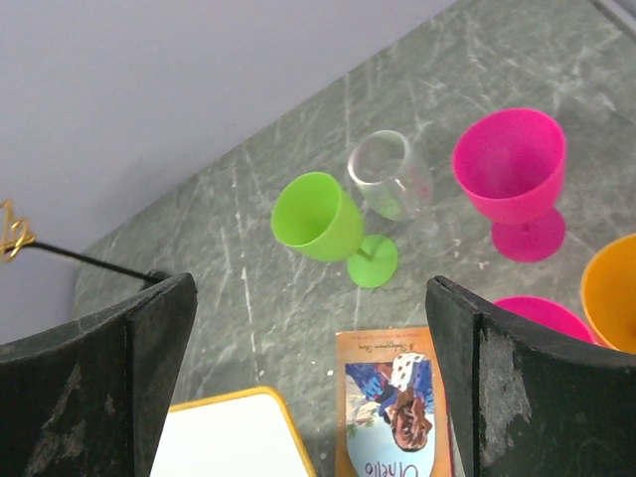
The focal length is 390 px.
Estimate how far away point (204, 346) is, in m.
0.626
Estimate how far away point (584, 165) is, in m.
0.429
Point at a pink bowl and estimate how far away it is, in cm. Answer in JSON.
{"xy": [544, 312], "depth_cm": 26.3}
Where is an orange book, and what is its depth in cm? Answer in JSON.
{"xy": [392, 397], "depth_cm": 43.6}
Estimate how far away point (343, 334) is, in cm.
48.9
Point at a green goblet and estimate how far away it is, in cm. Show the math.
Location: (316, 218)
Edge pixels: (322, 261), (353, 203)
Apparent size = sqrt((353 - 322)**2 + (261 - 203)**2) = 66 px
Actual size ~ 6.9 cm
Distance from the camera = focal length * actual size / apparent size = 390 * 6.9 / 66 = 40.8 cm
